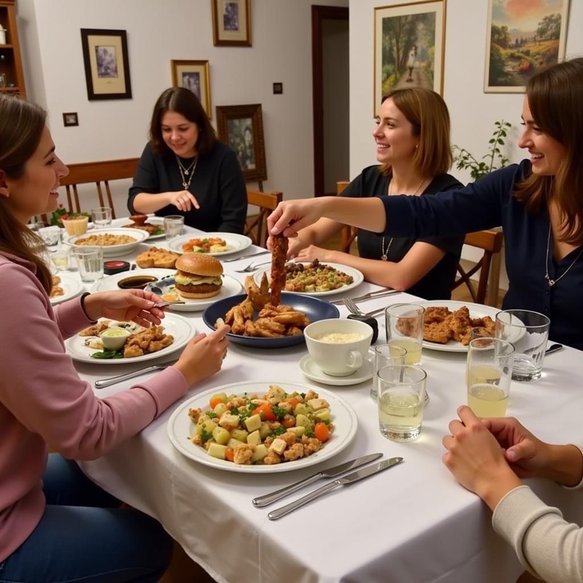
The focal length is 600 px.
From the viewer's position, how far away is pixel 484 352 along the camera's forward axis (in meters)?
1.25

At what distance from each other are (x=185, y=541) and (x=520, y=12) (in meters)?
4.08

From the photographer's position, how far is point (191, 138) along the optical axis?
327cm

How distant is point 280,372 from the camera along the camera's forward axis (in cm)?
145

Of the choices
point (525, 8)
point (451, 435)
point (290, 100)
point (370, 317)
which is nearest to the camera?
point (451, 435)

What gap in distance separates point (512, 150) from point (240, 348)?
11.1 ft

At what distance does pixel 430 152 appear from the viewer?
2.45 meters

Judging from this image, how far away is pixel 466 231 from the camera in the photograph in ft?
6.89

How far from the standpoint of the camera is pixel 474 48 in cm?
436

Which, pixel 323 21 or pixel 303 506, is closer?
pixel 303 506

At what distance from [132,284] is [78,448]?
3.37ft

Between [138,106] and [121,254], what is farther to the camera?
[138,106]

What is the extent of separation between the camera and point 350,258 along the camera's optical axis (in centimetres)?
224

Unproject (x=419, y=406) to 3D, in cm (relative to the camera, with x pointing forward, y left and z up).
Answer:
(114, -24, -22)

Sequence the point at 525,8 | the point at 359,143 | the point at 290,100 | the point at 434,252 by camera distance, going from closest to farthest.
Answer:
the point at 434,252 < the point at 525,8 < the point at 359,143 < the point at 290,100

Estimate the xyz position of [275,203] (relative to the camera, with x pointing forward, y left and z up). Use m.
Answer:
(3.14, 0.08, 0.46)

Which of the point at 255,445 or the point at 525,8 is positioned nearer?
the point at 255,445

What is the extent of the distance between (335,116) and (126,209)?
3.35 meters

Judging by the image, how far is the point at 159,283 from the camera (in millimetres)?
2049

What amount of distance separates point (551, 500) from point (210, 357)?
756 mm

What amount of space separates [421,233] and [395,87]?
332 centimetres

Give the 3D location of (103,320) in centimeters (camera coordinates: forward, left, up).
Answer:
(173, 54, -8)

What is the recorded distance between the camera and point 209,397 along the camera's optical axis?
127 cm
